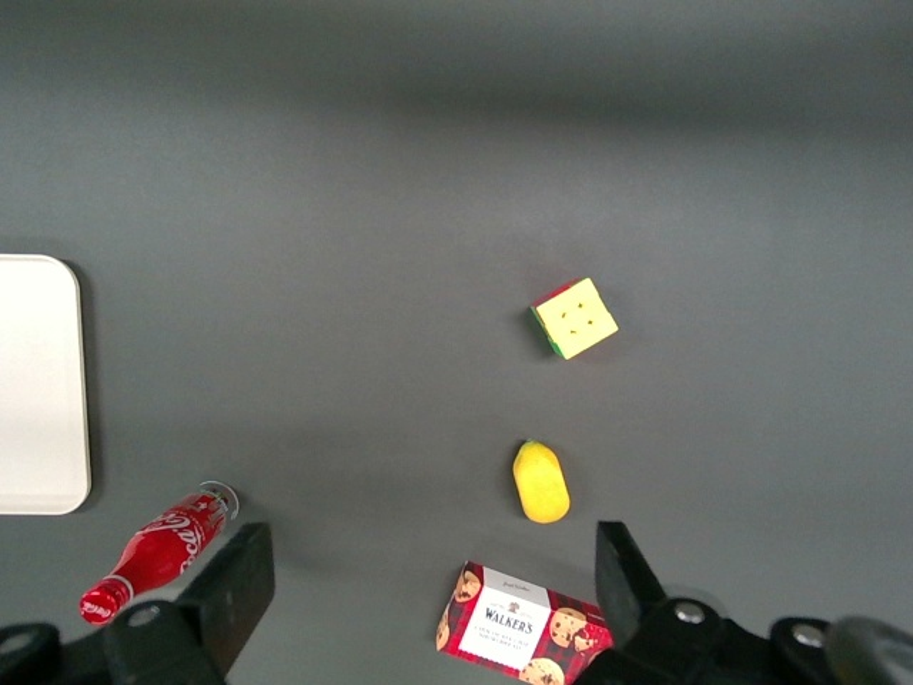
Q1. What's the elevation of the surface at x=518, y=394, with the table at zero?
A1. 0.0 cm

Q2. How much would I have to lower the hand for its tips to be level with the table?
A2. 41.1 cm

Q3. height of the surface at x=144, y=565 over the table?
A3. 13.5 cm

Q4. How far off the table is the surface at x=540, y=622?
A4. 4.1 cm

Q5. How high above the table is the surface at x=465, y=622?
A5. 4.1 cm

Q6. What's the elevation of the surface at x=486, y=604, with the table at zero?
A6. 4.0 cm

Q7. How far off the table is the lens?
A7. 55.9 cm

